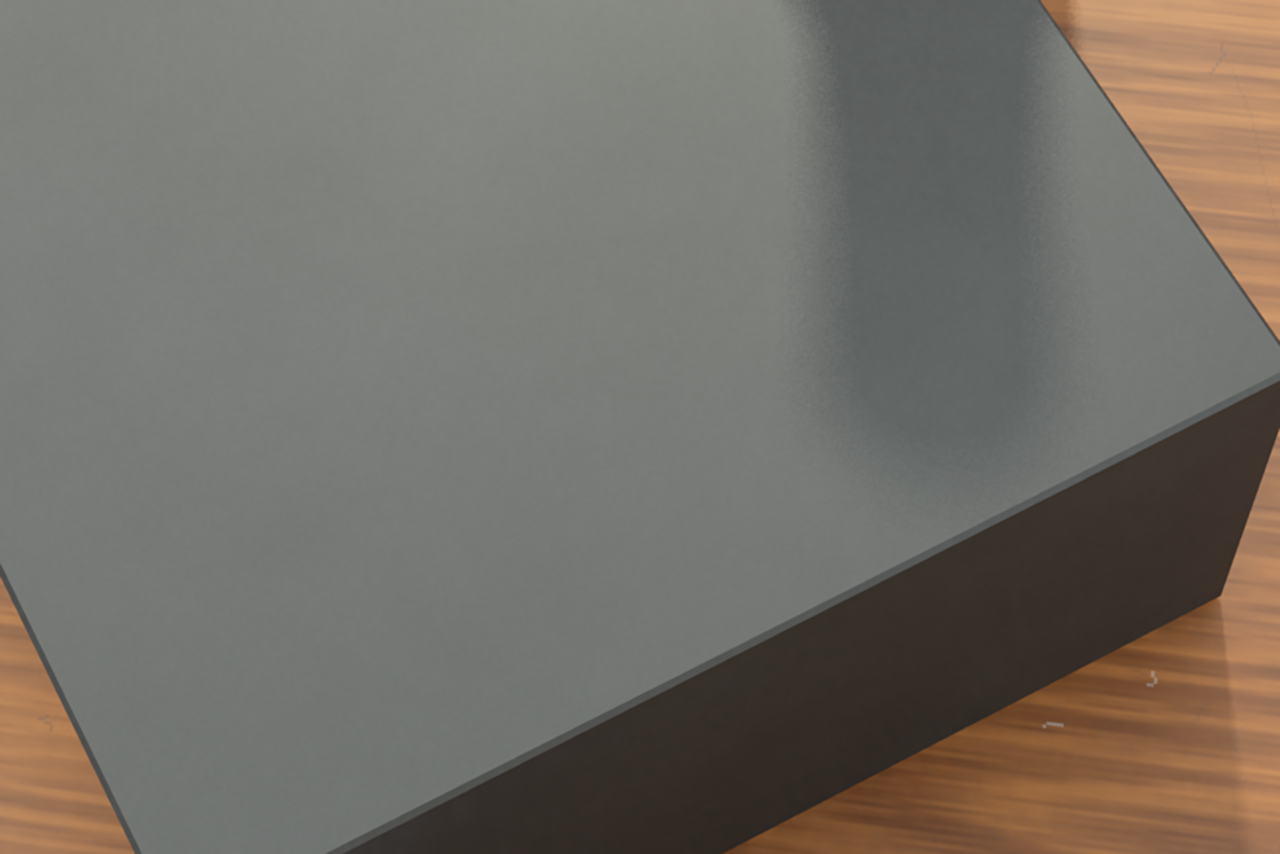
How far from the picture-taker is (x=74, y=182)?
46.8 centimetres

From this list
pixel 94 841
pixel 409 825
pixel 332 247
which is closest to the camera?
pixel 409 825

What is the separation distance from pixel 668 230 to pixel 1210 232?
5.07 inches

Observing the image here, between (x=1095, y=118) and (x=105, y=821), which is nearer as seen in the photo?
(x=1095, y=118)

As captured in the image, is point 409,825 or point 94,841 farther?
point 94,841

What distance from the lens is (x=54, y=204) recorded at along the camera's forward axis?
46.6cm

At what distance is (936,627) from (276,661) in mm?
95

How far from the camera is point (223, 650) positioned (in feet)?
1.430

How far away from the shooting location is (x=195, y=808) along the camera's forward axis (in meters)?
0.426

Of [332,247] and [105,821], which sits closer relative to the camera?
[332,247]

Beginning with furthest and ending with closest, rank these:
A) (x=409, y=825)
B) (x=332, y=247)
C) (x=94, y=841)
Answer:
(x=94, y=841)
(x=332, y=247)
(x=409, y=825)

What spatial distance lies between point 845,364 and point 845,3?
0.059m

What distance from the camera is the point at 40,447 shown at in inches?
17.70

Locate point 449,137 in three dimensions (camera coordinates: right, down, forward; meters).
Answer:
(-0.027, -0.041, 0.470)

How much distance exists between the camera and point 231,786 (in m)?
0.427

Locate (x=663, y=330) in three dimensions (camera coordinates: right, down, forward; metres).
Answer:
(0.003, -0.013, 0.455)

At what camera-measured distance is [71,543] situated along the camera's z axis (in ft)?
1.454

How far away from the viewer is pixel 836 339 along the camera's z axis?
1.490 feet

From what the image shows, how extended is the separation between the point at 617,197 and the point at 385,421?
47 millimetres

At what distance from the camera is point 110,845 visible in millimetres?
509

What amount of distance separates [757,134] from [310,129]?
0.064m

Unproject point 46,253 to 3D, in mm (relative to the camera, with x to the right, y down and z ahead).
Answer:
(-84, -24, 463)

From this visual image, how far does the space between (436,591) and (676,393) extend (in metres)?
0.043
